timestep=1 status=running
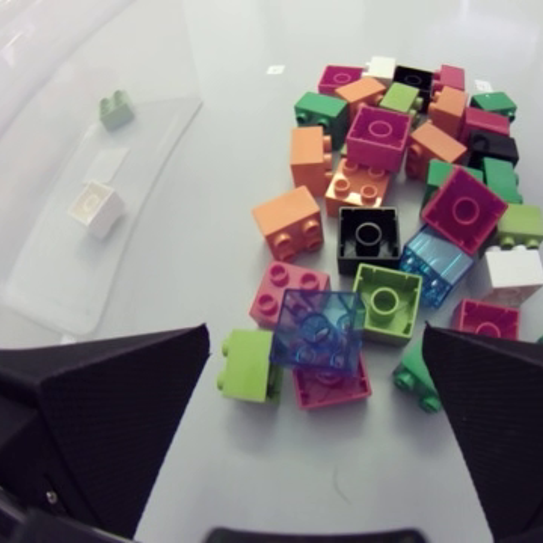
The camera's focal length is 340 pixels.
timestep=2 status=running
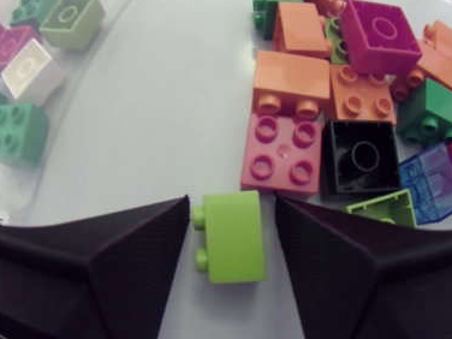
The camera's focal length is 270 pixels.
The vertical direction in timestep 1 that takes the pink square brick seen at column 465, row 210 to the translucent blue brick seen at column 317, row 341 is down.
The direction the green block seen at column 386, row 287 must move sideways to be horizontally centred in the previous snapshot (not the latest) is left.
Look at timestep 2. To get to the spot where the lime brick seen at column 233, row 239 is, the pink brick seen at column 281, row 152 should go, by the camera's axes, 1 in to the left, 1 in down and 1 in back.
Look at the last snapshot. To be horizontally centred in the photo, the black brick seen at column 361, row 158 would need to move left.
